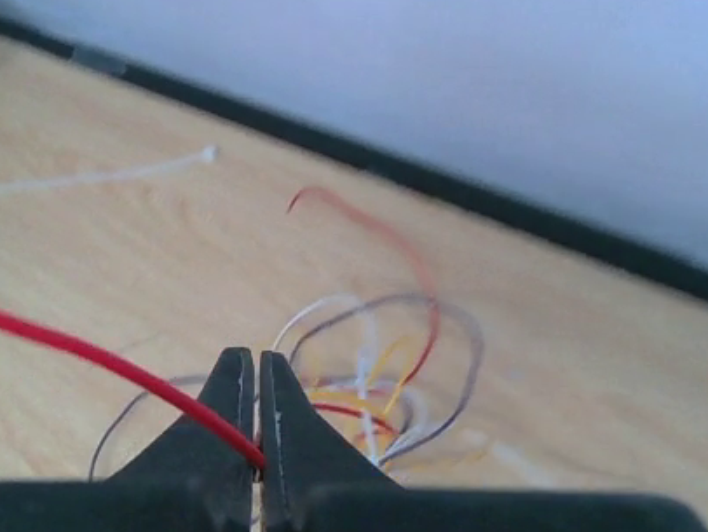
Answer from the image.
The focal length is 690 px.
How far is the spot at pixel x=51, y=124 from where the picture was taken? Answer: The spot at pixel x=51, y=124 sits about 469 mm away.
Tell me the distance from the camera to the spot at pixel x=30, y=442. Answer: Around 347 mm.
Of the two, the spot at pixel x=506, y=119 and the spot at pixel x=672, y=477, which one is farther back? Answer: The spot at pixel x=506, y=119 is further away.
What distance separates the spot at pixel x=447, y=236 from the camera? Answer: About 405 mm from the camera.
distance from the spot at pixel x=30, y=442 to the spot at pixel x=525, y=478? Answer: About 255 mm.
